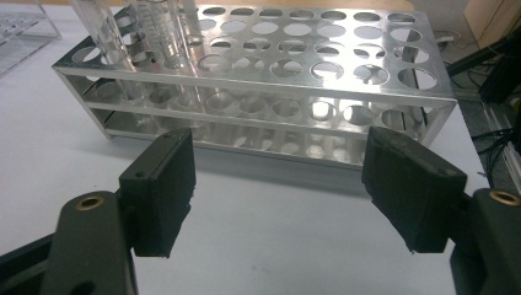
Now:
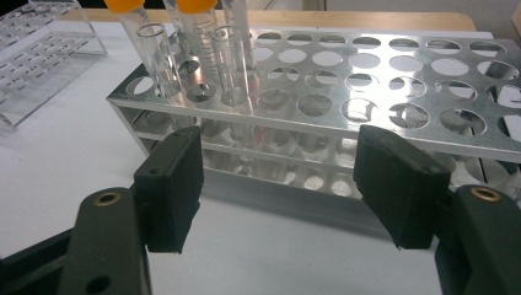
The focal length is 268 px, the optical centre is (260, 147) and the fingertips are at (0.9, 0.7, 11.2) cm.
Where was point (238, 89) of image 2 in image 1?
[182, 54]
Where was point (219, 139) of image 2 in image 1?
[171, 105]
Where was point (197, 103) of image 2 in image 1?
[141, 68]
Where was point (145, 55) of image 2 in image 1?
[92, 28]
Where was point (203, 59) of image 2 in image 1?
[148, 30]
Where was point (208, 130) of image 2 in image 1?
[157, 97]
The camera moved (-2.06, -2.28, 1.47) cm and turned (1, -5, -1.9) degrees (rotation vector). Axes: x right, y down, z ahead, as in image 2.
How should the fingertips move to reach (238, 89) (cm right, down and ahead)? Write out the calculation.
Same point in image 1: (182, 54)
Lens distortion: small
Corrected for the turn = (182, 54) rotated by (-1, 5, 1.9) degrees = (210, 59)
Parallax in y = 59 − 89 = -30 px
Pixels from centre = 59 − 147 = -88 px
Depth = (focal length × move down − pixels from centre × move ahead) ÷ parallax = (268 × (-2.28) − (-88) × 1.47) ÷ (-30) = (-611.04 − (-129.36)) ÷ (-30) = -481.68 ÷ (-30) = 16.1 cm
Right of the camera = (x − centre x) × depth ÷ focal length = (238 − 260) × 16.1 ÷ 268 = -1.3 cm
Down from the camera = (y − centre y) × depth ÷ focal length = (89 − 147) × 16.1 ÷ 268 = -3.5 cm
From the fingertips = (right, down, depth) − fingertips = (-1.3, -3.5, 16.1) − (0.9, 0.7, 11.2) = (-2.2, -4.2, 4.9) cm
Would the fingertips close on that exact spot? no
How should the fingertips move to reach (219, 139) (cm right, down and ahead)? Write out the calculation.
Same point in image 1: (171, 105)
Lens distortion: small
Corrected for the turn = (171, 105) rotated by (-1, 5, 1.9) degrees = (198, 108)
Parallax in y = 108 − 139 = -31 px
Pixels from centre = 108 − 147 = -39 px
Depth = (focal length × move down − pixels from centre × move ahead) ÷ parallax = (268 × (-2.28) − (-39) × 1.47) ÷ (-31) = (-611.04 − (-57.33)) ÷ (-31) = -553.71 ÷ (-31) = 17.9 cm
Right of the camera = (x − centre x) × depth ÷ focal length = (219 − 260) × 17.9 ÷ 268 = -2.7 cm
Down from the camera = (y − centre y) × depth ÷ focal length = (139 − 147) × 17.9 ÷ 268 = -0.5 cm
From the fingertips = (right, down, depth) − fingertips = (-2.7, -0.5, 17.9) − (0.9, 0.7, 11.2) = (-3.6, -1.2, 6.7) cm
Would the fingertips close on that exact spot? no
